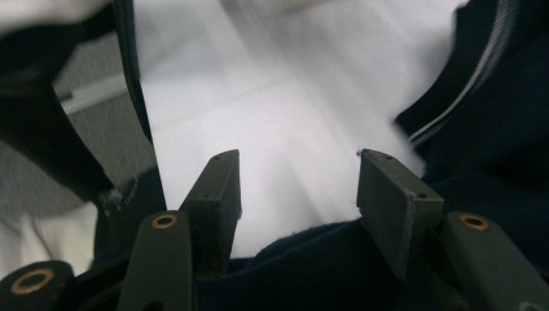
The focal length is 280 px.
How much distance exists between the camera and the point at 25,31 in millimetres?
206

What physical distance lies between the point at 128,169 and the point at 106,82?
417 millimetres

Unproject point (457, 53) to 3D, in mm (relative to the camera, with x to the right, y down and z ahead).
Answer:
(106, -59, 160)

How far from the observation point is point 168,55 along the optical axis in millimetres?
214

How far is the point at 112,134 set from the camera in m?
0.994

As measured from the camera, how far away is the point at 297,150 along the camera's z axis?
169mm

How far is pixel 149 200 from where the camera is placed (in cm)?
26.5

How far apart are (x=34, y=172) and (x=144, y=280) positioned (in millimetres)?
1185

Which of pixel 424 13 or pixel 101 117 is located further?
pixel 101 117

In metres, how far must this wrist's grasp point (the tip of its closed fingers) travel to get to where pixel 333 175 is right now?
0.053

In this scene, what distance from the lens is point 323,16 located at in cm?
21.6

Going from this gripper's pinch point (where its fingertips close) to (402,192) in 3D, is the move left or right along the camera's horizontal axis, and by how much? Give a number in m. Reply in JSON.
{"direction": "right", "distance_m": 0.025}

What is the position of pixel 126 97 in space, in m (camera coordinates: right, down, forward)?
(-0.557, -0.221, 1.061)

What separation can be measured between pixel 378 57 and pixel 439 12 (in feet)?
0.212

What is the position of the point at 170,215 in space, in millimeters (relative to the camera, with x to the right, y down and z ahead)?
(-25, 15, 68)

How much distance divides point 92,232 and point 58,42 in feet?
0.541

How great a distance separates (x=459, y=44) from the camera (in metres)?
0.160

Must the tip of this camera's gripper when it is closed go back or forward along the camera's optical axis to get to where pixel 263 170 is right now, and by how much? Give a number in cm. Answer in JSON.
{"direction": "forward", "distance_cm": 5.3}

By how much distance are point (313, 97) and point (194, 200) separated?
0.131 m

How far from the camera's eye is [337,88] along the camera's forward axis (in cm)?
18.5

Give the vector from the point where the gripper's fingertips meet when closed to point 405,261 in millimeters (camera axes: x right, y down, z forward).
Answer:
(26, 20, -38)

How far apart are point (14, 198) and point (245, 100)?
1.100 m

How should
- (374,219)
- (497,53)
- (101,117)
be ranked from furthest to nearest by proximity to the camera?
(101,117), (497,53), (374,219)

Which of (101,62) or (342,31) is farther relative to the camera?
(101,62)

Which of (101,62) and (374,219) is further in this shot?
(101,62)

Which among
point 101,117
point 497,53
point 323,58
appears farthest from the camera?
point 101,117

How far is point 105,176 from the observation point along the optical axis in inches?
16.49
